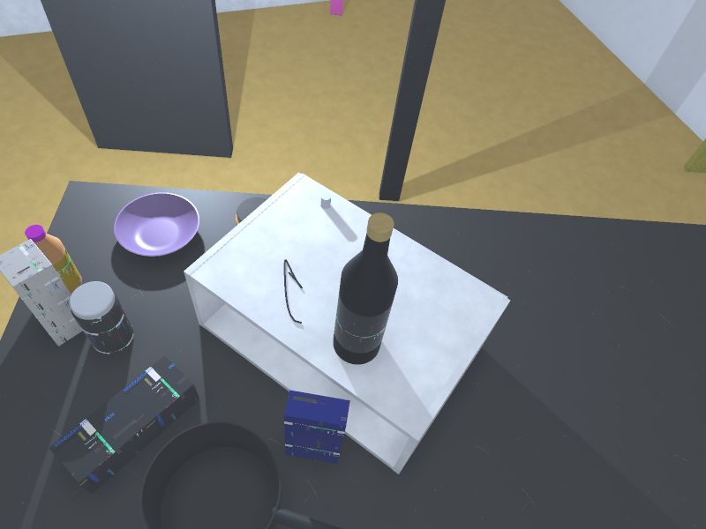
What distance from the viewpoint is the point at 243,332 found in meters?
1.050

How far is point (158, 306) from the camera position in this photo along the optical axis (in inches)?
42.61

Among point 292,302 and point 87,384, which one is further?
point 87,384

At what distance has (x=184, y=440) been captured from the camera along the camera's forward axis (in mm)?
851

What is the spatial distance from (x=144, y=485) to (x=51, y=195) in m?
1.956

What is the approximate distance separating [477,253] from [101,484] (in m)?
0.863

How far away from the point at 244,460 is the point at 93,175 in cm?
194.2

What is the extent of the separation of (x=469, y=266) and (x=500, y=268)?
0.072 metres

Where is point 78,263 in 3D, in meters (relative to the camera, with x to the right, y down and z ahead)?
(-0.569, -0.003, 1.124)

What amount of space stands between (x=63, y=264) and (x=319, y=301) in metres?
0.502

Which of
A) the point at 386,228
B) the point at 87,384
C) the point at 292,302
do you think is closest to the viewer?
the point at 386,228

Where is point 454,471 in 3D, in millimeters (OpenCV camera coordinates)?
(178, 361, 947)

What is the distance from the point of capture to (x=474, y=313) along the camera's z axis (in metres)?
0.921

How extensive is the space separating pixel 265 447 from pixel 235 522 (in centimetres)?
13.8

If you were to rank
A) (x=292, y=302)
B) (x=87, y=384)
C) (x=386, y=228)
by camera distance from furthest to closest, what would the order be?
(x=87, y=384)
(x=292, y=302)
(x=386, y=228)

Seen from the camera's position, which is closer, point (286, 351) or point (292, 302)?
point (292, 302)

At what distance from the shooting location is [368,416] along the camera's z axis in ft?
3.203

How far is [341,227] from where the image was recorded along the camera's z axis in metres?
1.004

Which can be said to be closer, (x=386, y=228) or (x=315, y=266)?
(x=386, y=228)

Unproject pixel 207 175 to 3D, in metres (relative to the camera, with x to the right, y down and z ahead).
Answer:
(-0.667, -0.411, 2.496)

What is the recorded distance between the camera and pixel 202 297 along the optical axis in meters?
0.993

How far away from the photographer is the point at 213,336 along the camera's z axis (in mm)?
1055

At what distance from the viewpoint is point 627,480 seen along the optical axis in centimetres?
96.4
